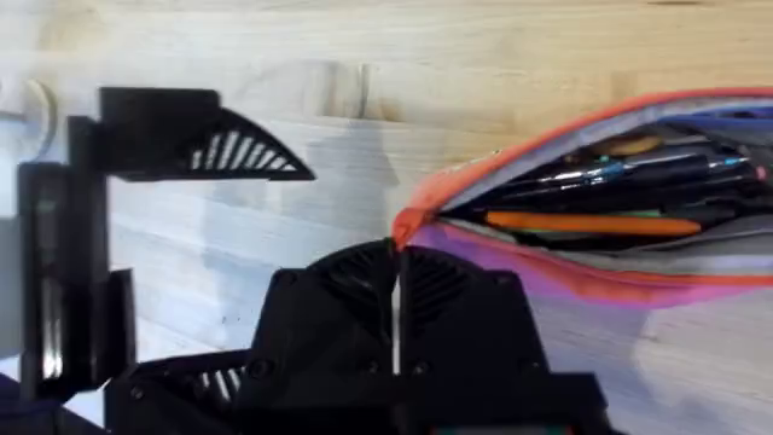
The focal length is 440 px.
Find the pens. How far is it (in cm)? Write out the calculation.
Location: (592, 222)
Edges: (486, 220), (700, 227)
Apparent size = √((700 − 486)² + (227 − 220)²) = 214 px
Physical size ≈ 11.5 cm
Distance = focal length × physical size ÷ apparent size = 440 × 11.5 ÷ 214 = 23.6 cm
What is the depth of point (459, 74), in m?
0.334
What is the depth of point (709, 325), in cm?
26.8
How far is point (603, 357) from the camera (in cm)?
29.0
